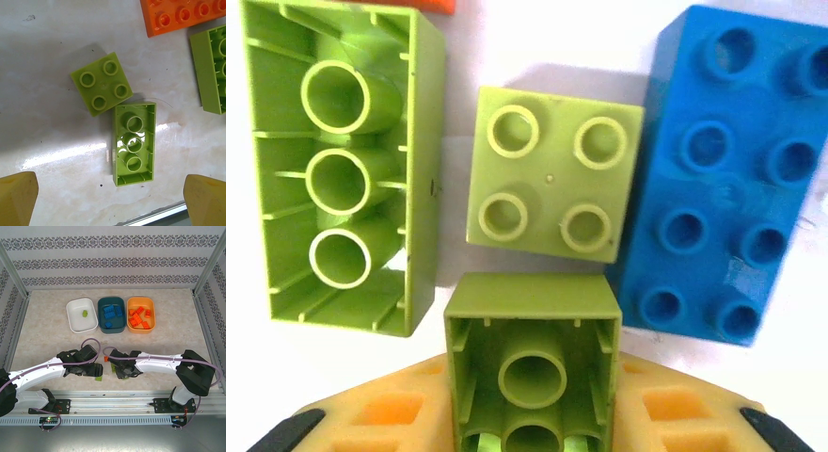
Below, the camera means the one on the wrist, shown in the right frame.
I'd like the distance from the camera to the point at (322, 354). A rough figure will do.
Around 107 mm.
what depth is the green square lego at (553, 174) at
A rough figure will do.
Around 70 mm.
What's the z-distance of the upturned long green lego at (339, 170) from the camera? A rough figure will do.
Around 78 mm.
